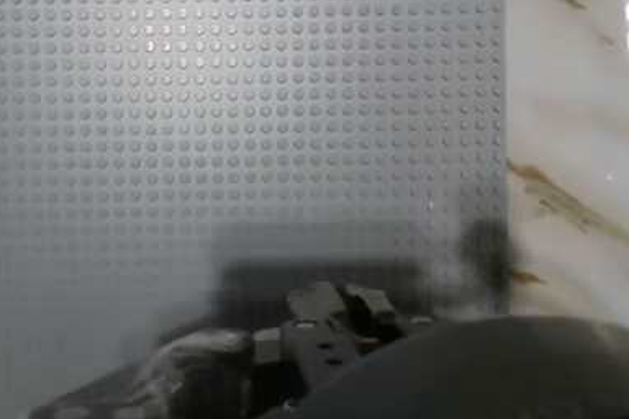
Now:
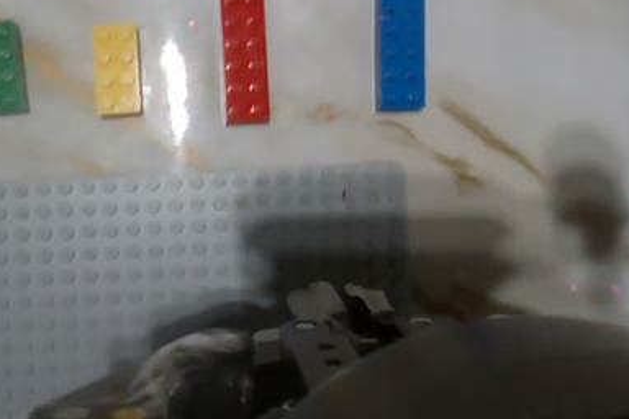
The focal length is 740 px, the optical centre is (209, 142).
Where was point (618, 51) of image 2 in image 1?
out of view
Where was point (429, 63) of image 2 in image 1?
out of view
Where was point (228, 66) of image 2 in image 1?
out of view
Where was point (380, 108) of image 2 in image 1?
out of view
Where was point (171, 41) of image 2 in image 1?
out of view
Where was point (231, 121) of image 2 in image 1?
out of view
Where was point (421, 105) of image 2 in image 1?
out of view
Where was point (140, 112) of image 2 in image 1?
out of view
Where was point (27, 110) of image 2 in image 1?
out of view
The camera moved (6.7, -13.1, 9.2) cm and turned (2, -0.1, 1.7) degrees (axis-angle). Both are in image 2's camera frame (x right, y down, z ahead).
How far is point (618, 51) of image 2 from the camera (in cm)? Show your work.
Same point in image 1: out of view, so can't triangulate
Depth by eye ≈ 27.4 cm
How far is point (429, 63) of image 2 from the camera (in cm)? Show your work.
Same point in image 1: out of view, so can't triangulate
Depth by eye ≈ 27.3 cm
